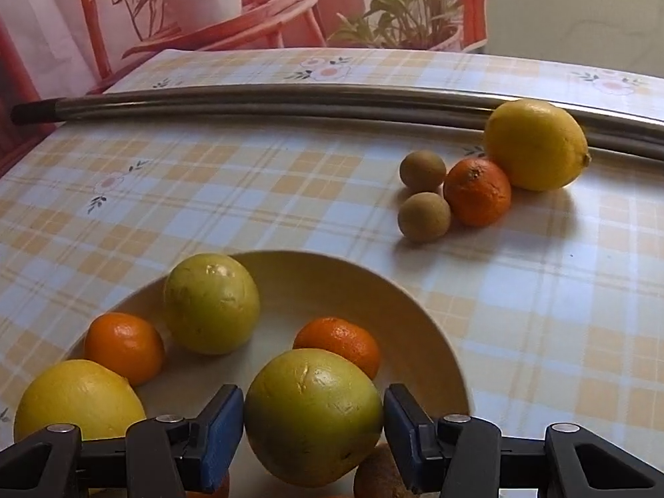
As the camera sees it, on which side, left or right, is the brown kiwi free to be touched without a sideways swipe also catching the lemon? right
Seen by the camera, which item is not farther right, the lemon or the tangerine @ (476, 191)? the lemon
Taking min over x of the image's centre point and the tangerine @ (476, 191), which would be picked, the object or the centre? the centre
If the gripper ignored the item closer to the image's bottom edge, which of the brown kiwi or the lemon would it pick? the lemon
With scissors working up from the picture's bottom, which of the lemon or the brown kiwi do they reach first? the brown kiwi
